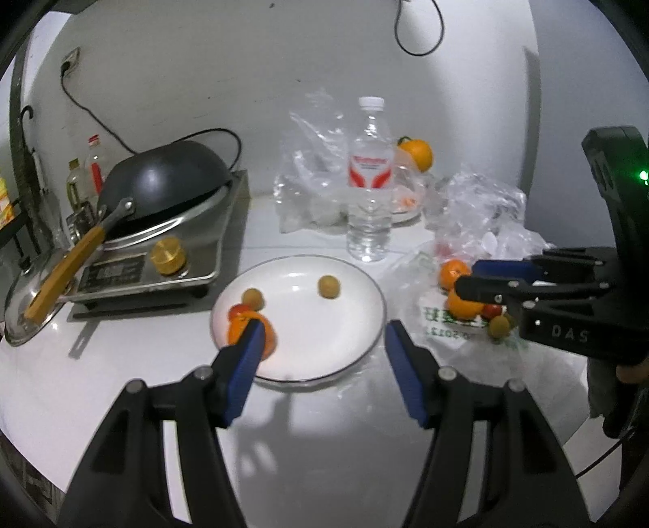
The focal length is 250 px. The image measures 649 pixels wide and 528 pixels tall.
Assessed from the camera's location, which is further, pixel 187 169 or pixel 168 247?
pixel 187 169

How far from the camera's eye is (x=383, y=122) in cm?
27.5

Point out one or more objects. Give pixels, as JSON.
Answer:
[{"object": "white table", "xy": [81, 390]}]

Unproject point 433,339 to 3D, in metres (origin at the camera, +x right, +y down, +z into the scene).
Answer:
(0.118, 0.081, 0.235)

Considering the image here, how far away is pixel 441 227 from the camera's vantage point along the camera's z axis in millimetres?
330

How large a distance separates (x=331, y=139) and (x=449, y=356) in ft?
1.05

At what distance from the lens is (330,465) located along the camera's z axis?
0.452ft

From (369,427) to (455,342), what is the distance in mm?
131

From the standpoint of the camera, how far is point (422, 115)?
57.3 centimetres

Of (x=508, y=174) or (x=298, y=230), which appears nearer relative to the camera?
(x=298, y=230)

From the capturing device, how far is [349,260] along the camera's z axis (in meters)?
0.37

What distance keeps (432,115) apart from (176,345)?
30.79 inches

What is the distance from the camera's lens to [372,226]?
33.0 cm

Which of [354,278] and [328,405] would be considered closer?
[328,405]

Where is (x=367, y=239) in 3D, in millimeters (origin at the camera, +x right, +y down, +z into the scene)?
(63, -33, 341)

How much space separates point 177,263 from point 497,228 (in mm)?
427

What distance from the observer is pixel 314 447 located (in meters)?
0.15

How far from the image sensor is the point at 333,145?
33.2cm
